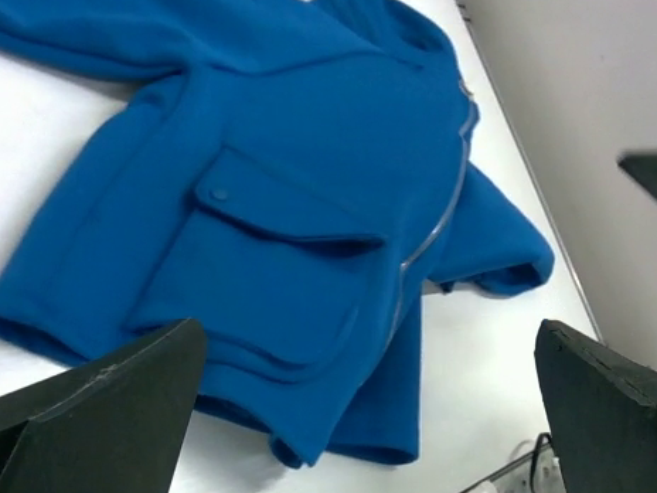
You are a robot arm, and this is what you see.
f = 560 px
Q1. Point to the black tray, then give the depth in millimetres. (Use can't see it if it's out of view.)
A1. can't see it

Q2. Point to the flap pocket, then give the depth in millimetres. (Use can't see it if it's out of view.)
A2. (272, 213), 480 mm

